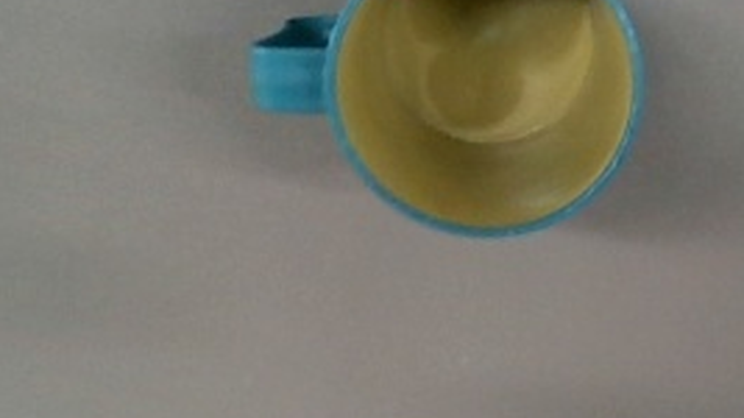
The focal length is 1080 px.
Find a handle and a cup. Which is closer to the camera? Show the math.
Handle: pixel (288, 62), depth ≈ 29.2 cm
Cup: pixel (472, 76), depth ≈ 37.2 cm
Comparison: 29.2 < 37.2
Answer: handle
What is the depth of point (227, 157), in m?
0.388
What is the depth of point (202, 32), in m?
0.371
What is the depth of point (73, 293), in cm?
41.0
